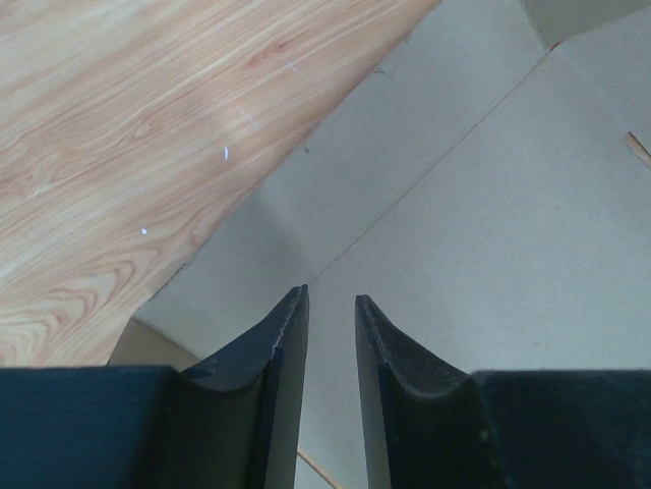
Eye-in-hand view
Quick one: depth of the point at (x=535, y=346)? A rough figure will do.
23 cm
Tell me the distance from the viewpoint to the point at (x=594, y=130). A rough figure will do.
21 cm
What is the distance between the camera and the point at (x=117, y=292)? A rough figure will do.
23 cm
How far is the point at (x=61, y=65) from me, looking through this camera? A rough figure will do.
21 cm
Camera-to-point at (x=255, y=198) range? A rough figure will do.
22 cm
